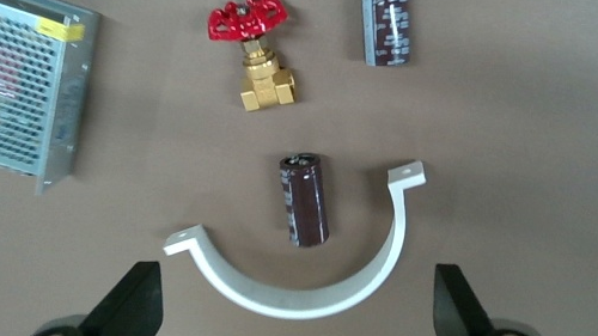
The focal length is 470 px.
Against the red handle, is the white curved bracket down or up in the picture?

Down.

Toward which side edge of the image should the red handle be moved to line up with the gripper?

Right.

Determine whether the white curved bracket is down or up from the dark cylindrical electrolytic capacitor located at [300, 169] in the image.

Down.

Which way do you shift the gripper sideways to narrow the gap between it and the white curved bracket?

Left.

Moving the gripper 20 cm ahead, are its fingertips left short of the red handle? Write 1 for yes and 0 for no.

0

